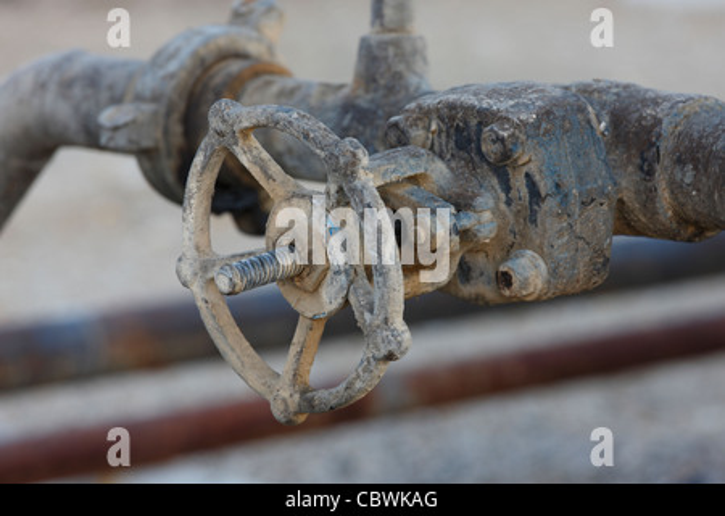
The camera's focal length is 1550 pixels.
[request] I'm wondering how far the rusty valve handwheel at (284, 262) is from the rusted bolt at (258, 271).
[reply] Looks like 1.8cm.
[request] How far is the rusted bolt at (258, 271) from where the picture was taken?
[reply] 95.6cm.
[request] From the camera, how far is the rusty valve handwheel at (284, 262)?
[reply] I'd say 96.3cm.
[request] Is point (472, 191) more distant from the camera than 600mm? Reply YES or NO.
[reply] YES
